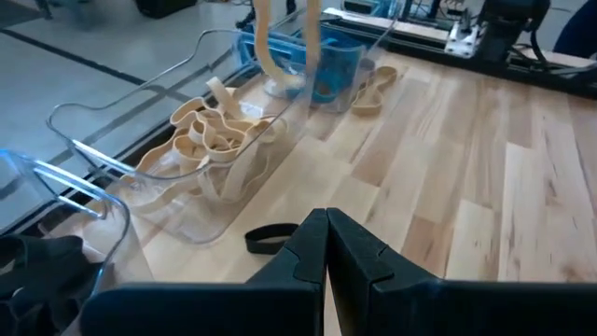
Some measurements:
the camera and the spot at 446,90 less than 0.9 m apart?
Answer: Yes
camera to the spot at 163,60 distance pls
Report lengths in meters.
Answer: 2.48 m
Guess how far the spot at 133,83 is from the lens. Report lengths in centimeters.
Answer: 219 cm
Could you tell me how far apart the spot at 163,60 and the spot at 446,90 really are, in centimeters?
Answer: 252 cm
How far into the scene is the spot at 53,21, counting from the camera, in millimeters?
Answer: 2963 mm
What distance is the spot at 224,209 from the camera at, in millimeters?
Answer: 318 mm
